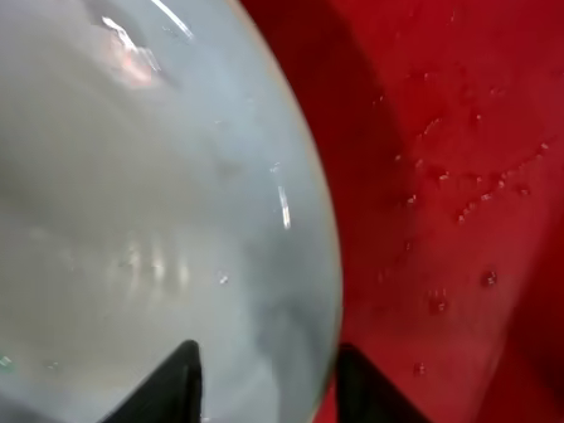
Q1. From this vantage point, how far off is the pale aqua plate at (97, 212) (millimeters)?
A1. 110

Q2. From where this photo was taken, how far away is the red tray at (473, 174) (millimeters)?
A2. 86

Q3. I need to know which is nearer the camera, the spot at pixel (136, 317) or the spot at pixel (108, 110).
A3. spot at pixel (108, 110)

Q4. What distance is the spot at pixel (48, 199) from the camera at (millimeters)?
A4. 112

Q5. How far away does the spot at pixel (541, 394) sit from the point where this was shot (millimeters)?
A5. 99

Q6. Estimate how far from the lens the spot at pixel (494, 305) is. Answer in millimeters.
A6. 95

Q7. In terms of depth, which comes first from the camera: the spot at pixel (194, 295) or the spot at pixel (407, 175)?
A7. spot at pixel (407, 175)

